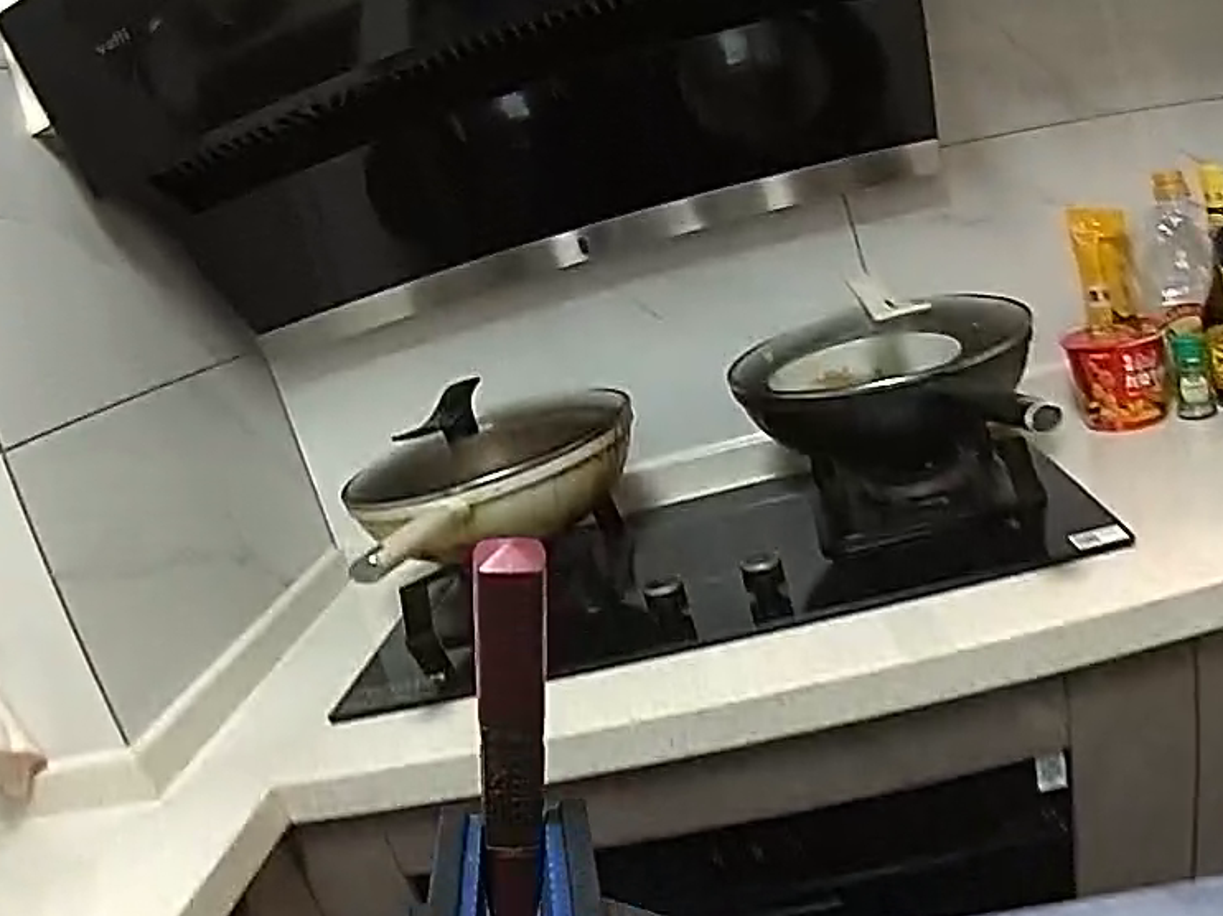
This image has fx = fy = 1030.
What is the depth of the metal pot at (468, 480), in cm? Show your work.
True size: about 30.7 cm
Edges: (344, 499), (631, 426)
Size in the image = sqrt((631 - 344)^2 + (499 - 426)^2) = 296 px
Distance from the camera = focal length * true size / size in the image = 1030 * 30.7 / 296 = 106.8 cm
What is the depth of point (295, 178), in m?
1.099
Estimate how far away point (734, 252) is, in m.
1.205
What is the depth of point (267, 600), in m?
1.240
